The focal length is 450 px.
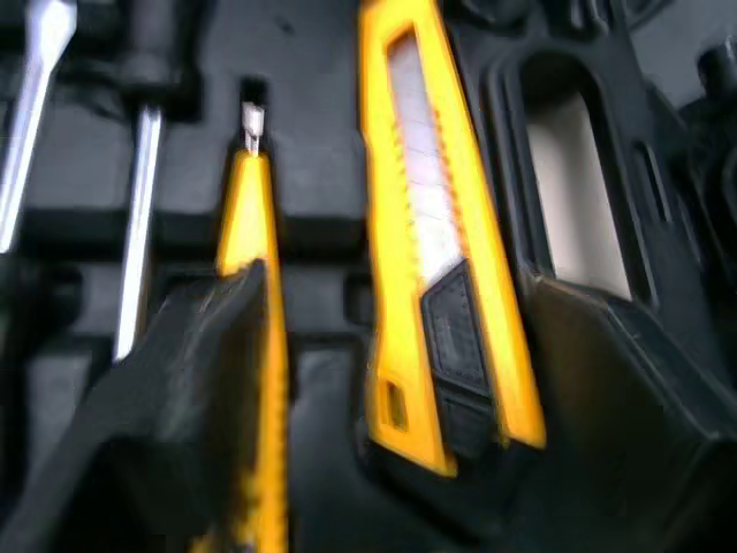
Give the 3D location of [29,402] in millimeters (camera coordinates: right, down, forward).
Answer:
(-63, 24, 83)

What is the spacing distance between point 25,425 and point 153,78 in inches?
3.17

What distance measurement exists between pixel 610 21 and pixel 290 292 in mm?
129

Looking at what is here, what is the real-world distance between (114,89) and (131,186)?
27mm

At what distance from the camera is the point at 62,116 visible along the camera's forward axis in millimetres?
103

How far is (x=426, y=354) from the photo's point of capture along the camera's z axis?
3.84 inches

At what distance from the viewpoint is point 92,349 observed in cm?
8.8

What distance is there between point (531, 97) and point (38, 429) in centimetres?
14.7

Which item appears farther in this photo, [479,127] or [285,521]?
[479,127]

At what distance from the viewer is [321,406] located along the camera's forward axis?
94 mm

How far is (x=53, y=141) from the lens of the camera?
100 mm

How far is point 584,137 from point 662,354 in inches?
3.34

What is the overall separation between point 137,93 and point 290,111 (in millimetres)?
36

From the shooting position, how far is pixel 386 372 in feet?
0.324

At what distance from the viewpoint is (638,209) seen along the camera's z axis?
119mm

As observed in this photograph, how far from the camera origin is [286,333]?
100 millimetres

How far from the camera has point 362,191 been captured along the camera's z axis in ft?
0.353

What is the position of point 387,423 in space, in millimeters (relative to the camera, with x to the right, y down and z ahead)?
(4, 31, 96)

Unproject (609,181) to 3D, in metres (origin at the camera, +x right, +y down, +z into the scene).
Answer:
(0.067, -0.026, 0.124)
